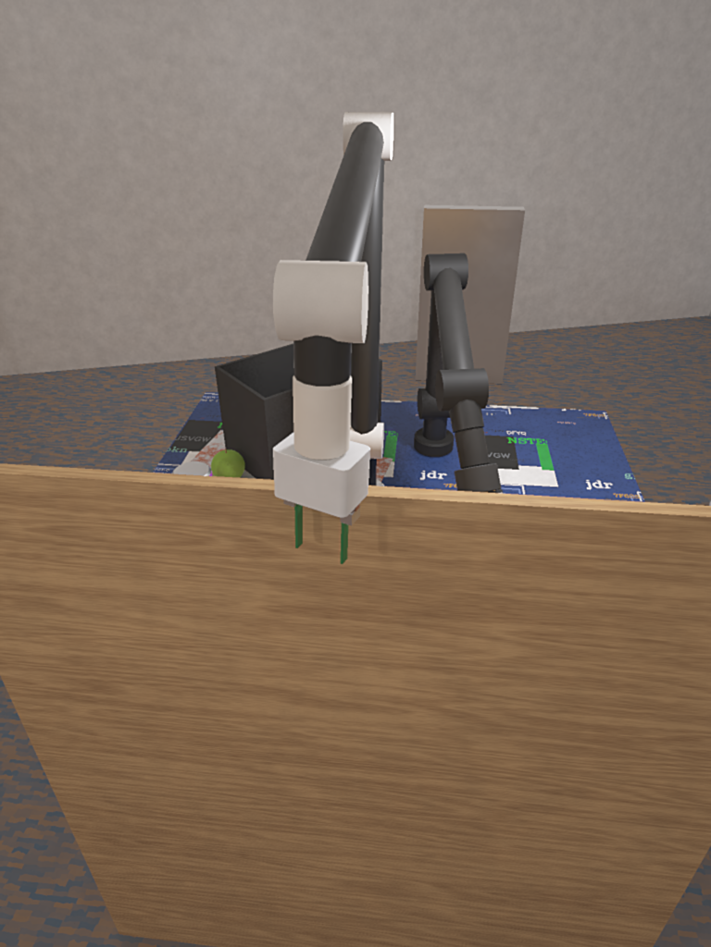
Q1. How far off is the spot at (x=443, y=427) from whoever took this picture?
A) 4.9 ft
B) 49.1 ft
C) 22.8 ft
D) 10.6 ft
A1. A

Q2. Could you estimate how far the spot at (x=333, y=450) is from the camera?
A) 2.1 ft
B) 1.1 ft
A2. A

Q3. Say how far the spot at (x=443, y=427) is from the spot at (x=491, y=420).
A) 7.0 ft
B) 1.5 ft
C) 3.3 ft
D) 0.7 ft
A3. D

Q4. what depth is the spot at (x=212, y=445) at
A) 5.1 ft
B) 2.8 ft
A4. A

